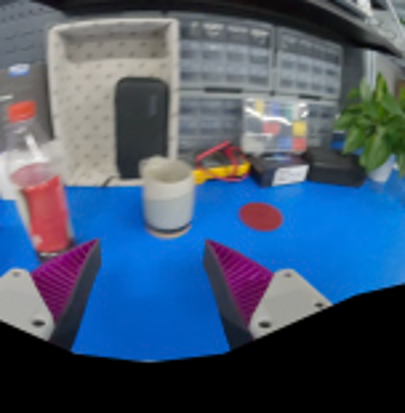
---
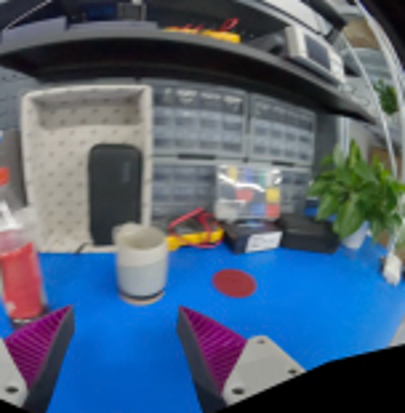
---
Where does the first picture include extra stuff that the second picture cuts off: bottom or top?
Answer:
bottom
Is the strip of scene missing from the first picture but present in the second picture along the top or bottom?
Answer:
top
